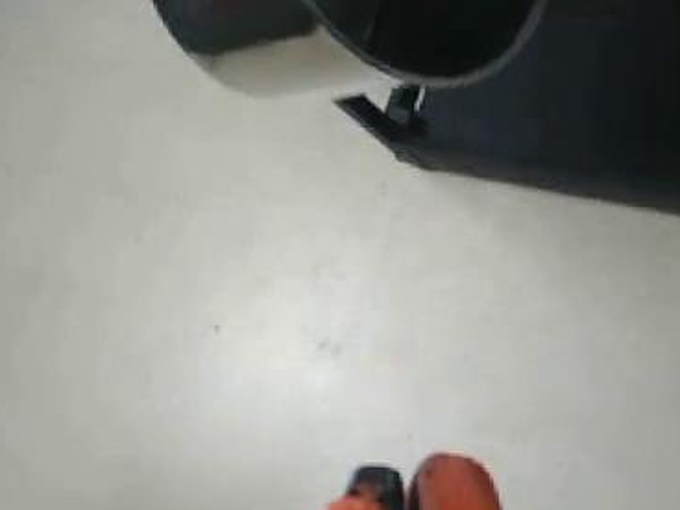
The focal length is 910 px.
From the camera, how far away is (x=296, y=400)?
498 millimetres

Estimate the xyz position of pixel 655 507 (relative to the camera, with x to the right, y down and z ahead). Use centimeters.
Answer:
(12.8, 10.3, 36.0)

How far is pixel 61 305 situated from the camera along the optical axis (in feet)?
2.173

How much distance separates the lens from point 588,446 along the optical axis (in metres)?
0.387

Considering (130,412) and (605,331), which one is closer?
(605,331)

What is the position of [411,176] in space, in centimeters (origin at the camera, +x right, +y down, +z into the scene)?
(4.0, -4.4, 51.1)

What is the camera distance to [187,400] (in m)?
0.550

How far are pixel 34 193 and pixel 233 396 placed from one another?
1.004 ft

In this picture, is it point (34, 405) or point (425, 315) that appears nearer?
point (425, 315)

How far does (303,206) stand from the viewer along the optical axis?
0.555m

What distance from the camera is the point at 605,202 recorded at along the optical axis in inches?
16.88

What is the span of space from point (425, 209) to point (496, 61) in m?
0.269

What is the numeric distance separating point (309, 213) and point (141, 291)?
0.140 metres

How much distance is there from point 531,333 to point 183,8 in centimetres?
25.7

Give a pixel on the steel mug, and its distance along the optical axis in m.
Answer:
(265,4), 0.203 m

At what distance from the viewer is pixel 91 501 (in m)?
0.565

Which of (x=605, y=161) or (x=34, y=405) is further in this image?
(x=34, y=405)

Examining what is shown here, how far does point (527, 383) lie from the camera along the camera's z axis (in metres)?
0.417
